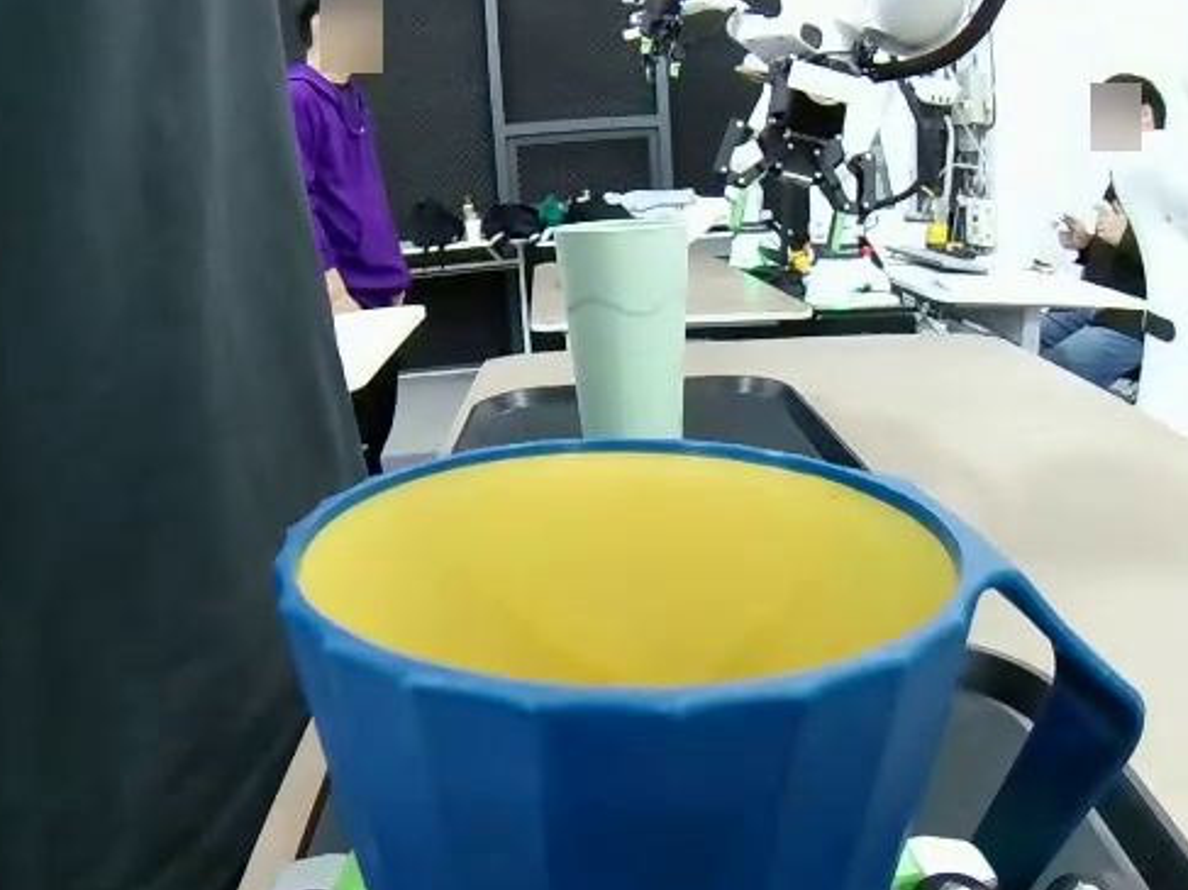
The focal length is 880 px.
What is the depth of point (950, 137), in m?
4.483
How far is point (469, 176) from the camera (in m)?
4.482
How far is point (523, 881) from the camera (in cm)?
7.1
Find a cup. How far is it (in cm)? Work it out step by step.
Pixel: (623, 267)
Edges: (569, 329), (684, 329)
Apparent span = 684 - 569 = 115 px
Actual span ≈ 7.3 cm
Distance from the camera = focal length × actual span / apparent span = 880 × 7.3 / 115 = 55.9 cm
